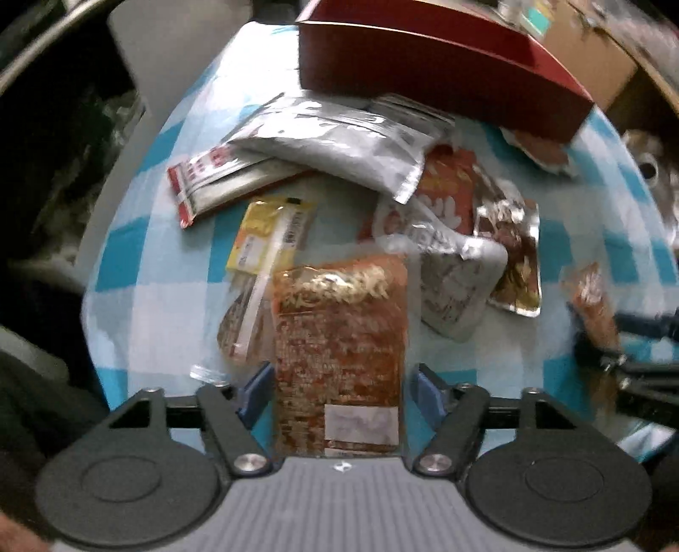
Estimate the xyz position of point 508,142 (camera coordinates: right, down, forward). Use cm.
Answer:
(15.9, -14.5, 24.7)

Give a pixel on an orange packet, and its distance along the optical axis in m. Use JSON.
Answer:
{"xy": [340, 340], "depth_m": 0.140}

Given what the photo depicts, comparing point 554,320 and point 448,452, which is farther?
point 554,320

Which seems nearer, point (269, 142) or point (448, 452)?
point (448, 452)

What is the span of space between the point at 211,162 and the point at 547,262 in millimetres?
272

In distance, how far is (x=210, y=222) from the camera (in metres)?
0.200

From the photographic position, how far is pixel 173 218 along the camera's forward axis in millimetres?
200

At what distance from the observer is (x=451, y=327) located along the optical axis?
0.608ft

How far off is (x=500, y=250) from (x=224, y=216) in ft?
0.599

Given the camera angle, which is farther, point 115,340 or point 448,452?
point 115,340

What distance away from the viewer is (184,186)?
0.656 ft

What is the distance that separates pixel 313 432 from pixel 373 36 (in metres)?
0.271

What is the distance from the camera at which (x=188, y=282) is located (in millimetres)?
187

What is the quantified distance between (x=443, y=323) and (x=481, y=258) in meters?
0.046

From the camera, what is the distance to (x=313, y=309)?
14.3 centimetres

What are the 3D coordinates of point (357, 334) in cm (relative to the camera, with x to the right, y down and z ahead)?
(0.7, 1.8, 14.0)

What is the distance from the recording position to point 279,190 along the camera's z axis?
0.689 feet

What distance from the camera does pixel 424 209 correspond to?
0.188 m
